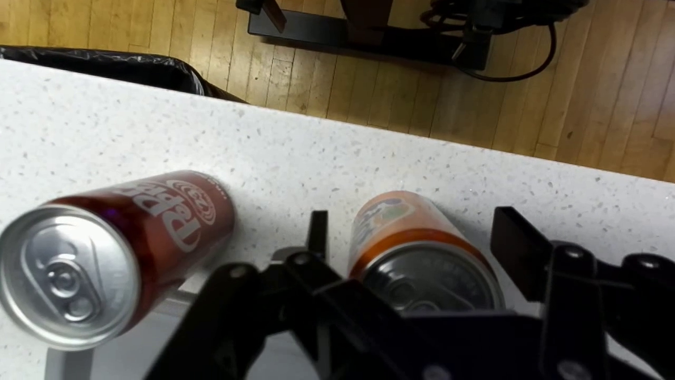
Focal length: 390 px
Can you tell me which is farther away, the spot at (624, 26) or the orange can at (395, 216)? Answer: the spot at (624, 26)
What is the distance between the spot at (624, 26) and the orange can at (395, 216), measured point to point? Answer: 118.4 cm
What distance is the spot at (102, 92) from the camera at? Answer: 23.5 cm
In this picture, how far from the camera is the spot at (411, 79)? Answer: 107.5 cm
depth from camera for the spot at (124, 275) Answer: 14.3 cm
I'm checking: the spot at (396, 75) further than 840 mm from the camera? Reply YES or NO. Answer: YES
